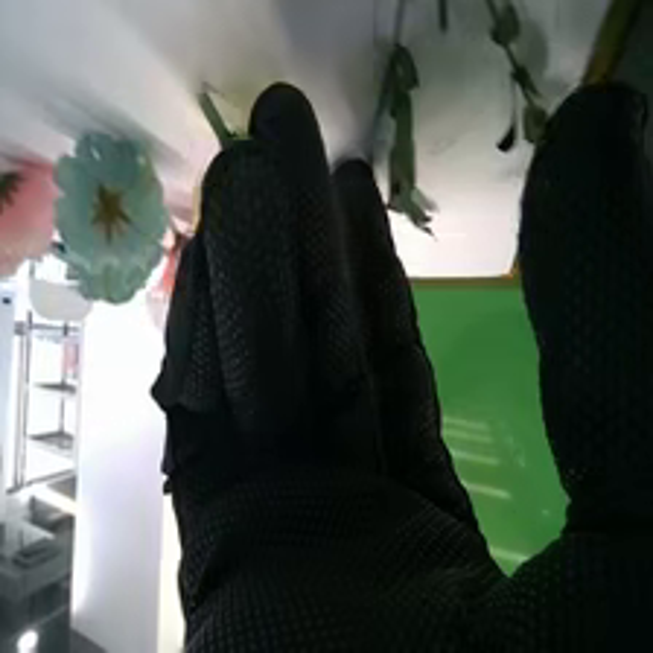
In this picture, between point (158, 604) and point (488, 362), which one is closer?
point (488, 362)

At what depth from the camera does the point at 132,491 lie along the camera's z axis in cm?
271.3

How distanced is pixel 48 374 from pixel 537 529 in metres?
5.004

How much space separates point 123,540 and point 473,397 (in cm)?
286.7

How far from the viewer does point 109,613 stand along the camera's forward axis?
273.5 cm

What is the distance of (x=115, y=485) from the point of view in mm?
2764

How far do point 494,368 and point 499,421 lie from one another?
0.316ft

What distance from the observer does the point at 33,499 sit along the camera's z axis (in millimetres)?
3926

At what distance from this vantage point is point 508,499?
1.040 meters

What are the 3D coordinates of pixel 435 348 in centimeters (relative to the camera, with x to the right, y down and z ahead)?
(36.5, 4.7, 113.4)

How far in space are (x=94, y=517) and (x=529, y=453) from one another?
10.754 ft

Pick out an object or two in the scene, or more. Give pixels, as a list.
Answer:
- leafy stem (403,138)
- teal flower (109,217)

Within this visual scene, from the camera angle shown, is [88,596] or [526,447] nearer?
[526,447]

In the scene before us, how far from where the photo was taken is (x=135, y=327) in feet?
9.032

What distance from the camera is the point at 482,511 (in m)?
1.064

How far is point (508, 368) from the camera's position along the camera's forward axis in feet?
3.476

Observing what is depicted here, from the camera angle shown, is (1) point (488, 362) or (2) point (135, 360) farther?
(2) point (135, 360)

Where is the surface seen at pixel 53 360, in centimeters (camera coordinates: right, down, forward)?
(-333.4, 24.4, 394.4)
